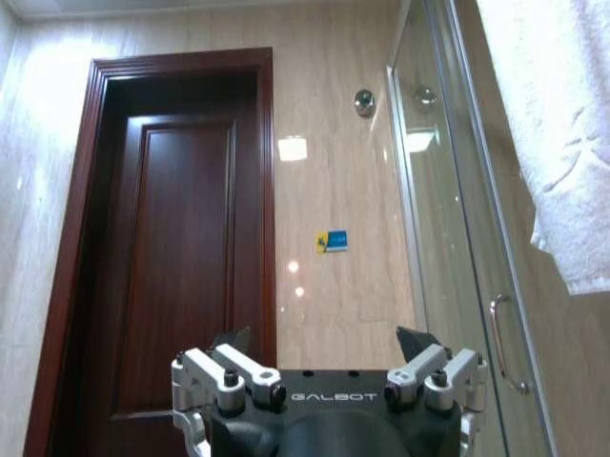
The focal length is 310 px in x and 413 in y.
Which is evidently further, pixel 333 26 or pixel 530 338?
pixel 333 26

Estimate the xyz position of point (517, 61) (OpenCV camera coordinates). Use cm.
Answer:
(36.8, -22.6, 54.0)

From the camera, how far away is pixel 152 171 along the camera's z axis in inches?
51.59

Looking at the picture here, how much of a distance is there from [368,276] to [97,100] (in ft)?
3.956

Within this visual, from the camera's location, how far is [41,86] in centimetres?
129.8

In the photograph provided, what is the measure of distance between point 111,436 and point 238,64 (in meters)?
1.140

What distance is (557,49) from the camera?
48.9 centimetres

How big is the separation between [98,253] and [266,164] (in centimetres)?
70.5

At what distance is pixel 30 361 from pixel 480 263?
1.377m

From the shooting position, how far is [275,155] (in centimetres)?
120.6

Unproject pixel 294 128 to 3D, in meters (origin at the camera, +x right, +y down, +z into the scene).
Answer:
(-0.052, -0.316, 1.236)

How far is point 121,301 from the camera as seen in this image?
3.827ft

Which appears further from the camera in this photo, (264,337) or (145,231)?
(145,231)

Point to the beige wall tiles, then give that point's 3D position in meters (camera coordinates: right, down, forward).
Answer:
[294, 149], at (-0.051, -0.248, 1.212)

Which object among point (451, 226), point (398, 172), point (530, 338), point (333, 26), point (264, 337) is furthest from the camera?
point (333, 26)

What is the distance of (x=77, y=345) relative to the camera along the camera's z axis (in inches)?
42.68

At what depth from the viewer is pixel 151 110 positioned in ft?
4.506

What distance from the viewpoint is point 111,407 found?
1.067m
